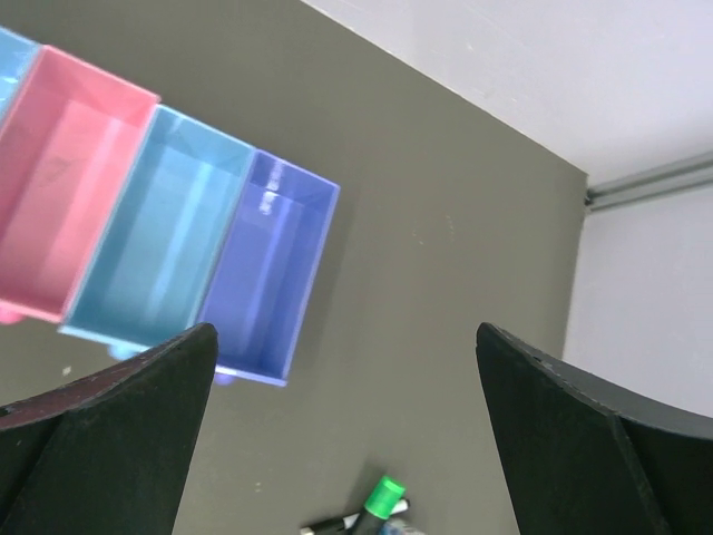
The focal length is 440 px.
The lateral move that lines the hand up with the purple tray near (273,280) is 2.8 in left.
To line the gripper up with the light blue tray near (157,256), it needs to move 6.3 in left.
